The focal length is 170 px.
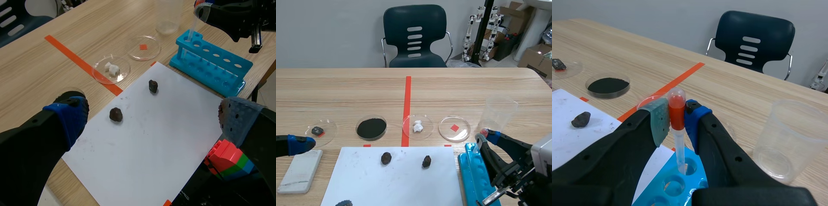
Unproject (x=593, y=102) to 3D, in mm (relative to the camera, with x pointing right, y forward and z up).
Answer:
(-194, 328, 0)

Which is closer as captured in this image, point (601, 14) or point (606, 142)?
point (606, 142)

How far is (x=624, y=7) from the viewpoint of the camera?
1.063m

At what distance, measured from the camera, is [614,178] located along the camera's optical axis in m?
0.068

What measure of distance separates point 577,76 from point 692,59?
0.320 m

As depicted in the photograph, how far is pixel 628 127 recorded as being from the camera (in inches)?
3.17

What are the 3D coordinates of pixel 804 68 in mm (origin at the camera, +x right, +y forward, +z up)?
(870, 1298, 263)

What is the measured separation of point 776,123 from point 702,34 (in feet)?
3.480

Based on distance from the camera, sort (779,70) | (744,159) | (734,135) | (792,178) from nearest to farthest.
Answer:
1. (744,159)
2. (792,178)
3. (734,135)
4. (779,70)

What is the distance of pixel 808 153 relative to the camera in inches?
7.71

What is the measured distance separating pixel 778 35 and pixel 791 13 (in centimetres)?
22.1

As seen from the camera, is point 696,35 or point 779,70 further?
point 779,70

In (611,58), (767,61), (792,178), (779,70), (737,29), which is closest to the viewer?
(792,178)

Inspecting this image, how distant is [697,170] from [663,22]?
1142 mm

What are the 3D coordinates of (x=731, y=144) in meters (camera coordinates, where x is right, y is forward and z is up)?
(0.016, 0.071, -0.018)

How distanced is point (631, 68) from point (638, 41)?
22.3 centimetres

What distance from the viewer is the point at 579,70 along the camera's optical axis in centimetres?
41.3

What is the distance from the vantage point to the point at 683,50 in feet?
1.965

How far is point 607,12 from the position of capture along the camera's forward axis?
1084 millimetres

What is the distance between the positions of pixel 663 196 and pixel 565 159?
0.573ft

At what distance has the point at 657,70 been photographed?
459 mm

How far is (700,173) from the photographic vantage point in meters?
0.157
